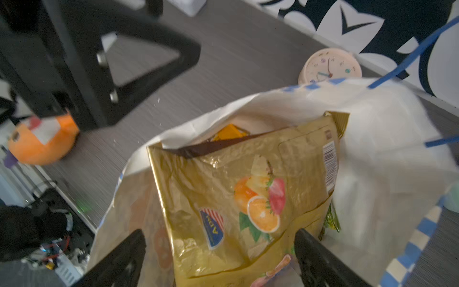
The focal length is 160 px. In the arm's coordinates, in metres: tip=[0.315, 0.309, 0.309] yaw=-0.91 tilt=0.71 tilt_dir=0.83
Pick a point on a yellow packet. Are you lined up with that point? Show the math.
Yellow packet: at (243, 192)
Spot straight below the gripper: (226, 218)
Error right in the image ≈ 0.016 m
Error up in the image ≈ 0.021 m
Image right, in the arm's axes = (cos(yaw), sin(yaw)) = (cos(-0.91), sin(-0.91)) = (0.614, -0.790)
Image up, in the arm's axes = (-sin(yaw), cos(yaw)) = (0.790, 0.614)
Move = error right * image right + error up * image up = 0.016 * (0.614, -0.790) + 0.021 * (0.790, 0.614) = (0.026, 0.000) m
Goal = tip + move = (0.315, 0.309) + (0.026, 0.000) = (0.341, 0.309) m
Length of the move = sqrt(0.026^2 + 0.000^2) = 0.026 m
Lined up (within 0.02 m)? 0.026 >= 0.02, so no
